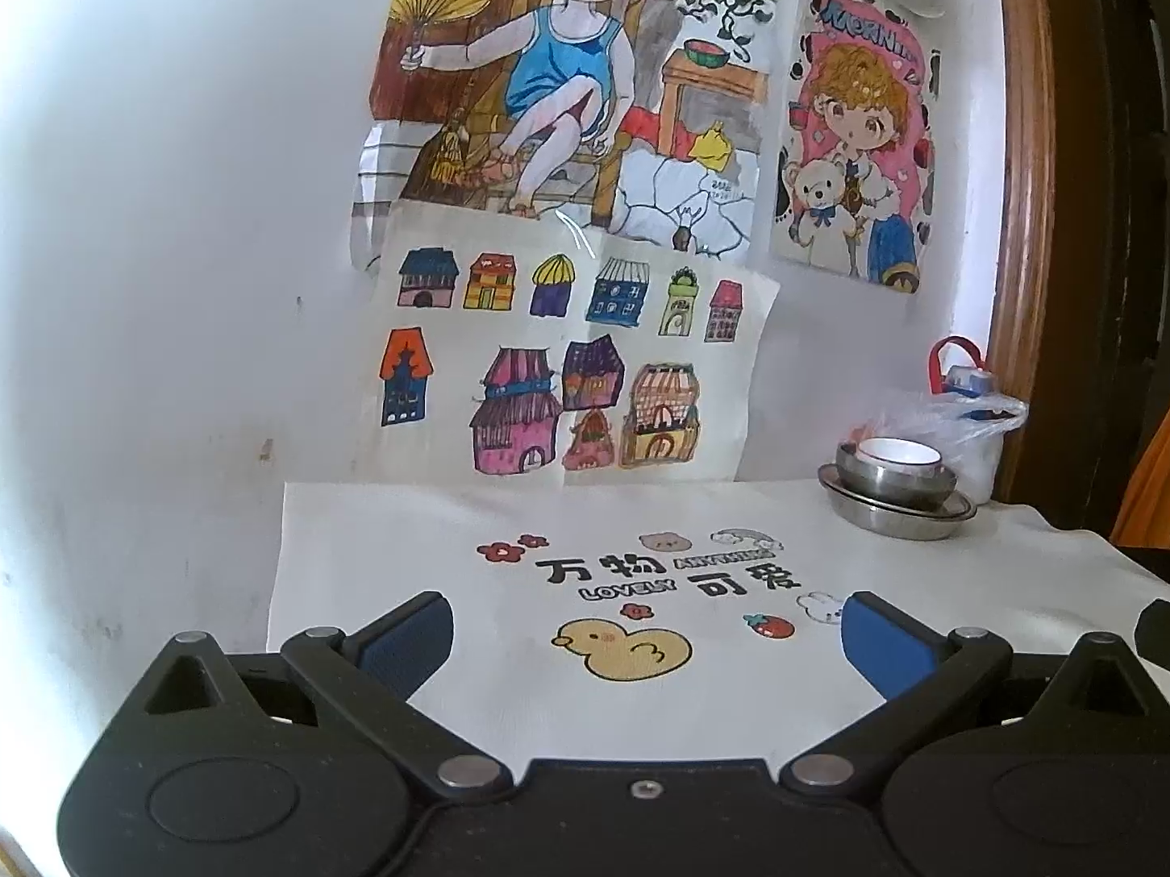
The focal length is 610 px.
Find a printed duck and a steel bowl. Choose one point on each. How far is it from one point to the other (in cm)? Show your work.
Printed duck: pixel (625, 647), depth ≈ 30.6 cm
Steel bowl: pixel (895, 474), depth ≈ 52.2 cm
Difference in the image plane ≈ 25.3 cm
Depth difference = 52.2 − 30.6 = 21.6 cm
Distance = √(difference in the image plane² + depth difference²) = √(25.3² + 21.6²) = 33.3 cm
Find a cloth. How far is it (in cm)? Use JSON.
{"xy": [947, 583], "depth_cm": 42.9}
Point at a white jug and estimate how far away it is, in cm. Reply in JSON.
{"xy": [983, 467], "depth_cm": 62.6}
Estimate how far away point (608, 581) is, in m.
0.379
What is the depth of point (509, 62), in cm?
41.6
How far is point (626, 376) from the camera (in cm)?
55.3
